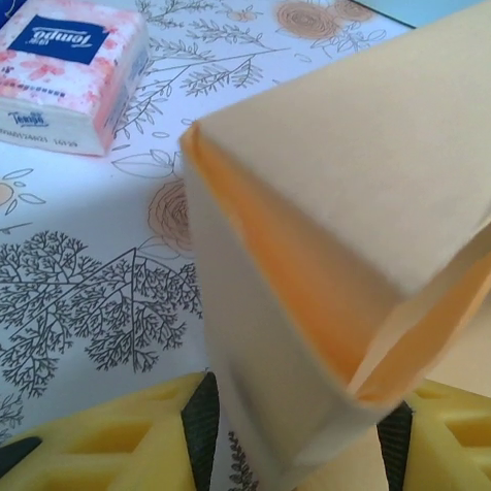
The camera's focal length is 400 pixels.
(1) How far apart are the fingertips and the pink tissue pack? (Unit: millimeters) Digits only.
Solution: 148
